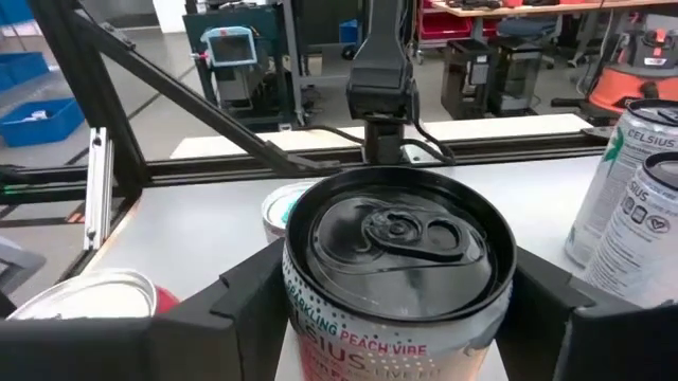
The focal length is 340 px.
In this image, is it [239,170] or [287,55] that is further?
[287,55]

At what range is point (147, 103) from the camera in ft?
10.53

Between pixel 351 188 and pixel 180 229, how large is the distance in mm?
367

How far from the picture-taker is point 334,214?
0.09m

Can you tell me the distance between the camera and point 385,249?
79mm

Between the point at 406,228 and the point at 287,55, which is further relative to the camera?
the point at 287,55

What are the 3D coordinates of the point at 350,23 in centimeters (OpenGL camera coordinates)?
(10.0, 169.6, -340.9)

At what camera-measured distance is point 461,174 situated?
46.6 centimetres

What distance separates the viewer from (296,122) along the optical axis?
8.925 feet

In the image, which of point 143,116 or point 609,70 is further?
point 143,116

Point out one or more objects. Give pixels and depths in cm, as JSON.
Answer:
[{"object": "silver-grey can", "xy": [394, 269], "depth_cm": 7.6}]

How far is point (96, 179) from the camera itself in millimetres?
420

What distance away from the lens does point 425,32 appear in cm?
394.7

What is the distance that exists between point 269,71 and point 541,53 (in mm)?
2053

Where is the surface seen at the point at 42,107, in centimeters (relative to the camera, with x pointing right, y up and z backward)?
(-256.1, 73.6, -290.5)

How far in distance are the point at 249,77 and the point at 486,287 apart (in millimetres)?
2686

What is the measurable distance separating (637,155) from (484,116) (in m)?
2.73

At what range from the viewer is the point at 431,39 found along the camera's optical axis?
397.4 centimetres
